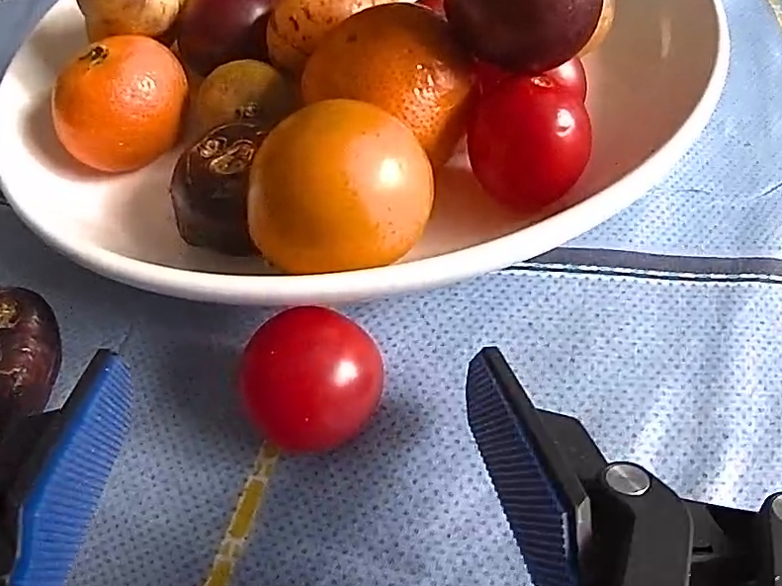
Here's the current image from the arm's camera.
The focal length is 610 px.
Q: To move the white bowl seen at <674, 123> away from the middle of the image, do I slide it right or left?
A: right
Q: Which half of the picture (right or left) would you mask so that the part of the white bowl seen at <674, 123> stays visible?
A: left
